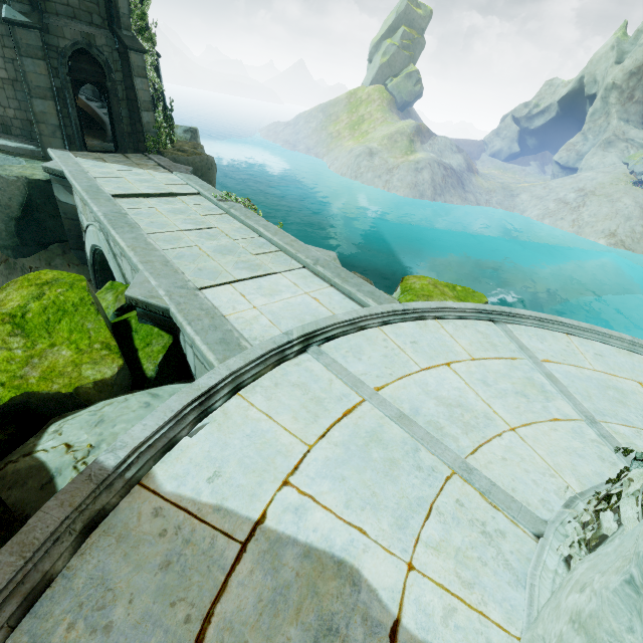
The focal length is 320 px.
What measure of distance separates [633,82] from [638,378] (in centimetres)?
6463

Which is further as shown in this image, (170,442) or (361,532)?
(170,442)

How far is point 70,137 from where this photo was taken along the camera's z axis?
13.2 metres

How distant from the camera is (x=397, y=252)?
37.1 metres

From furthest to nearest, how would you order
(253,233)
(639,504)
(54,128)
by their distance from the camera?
(54,128)
(253,233)
(639,504)

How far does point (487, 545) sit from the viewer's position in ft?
10.9

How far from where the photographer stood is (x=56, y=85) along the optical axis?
12.2 meters

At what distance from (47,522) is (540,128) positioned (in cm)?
8483

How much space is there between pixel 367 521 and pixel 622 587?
2.12 meters

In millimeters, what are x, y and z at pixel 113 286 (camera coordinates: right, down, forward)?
(-5096, -847, 7859)

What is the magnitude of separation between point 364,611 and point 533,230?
51.3 m

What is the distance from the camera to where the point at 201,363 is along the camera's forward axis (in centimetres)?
535

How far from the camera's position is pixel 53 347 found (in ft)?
16.7

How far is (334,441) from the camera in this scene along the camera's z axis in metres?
4.02

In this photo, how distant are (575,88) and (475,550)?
263ft

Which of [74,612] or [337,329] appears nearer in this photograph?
[74,612]

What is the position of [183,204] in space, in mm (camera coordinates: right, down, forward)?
(-4505, -3817, 10484)

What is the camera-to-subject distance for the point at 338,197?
4506cm

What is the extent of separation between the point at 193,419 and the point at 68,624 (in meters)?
1.86

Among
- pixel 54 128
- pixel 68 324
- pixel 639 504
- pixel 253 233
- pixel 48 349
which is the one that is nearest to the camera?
pixel 639 504

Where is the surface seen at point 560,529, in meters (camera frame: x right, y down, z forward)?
(2.59, 2.26, 3.49)

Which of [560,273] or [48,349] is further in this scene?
[560,273]

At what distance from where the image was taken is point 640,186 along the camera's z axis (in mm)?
40625
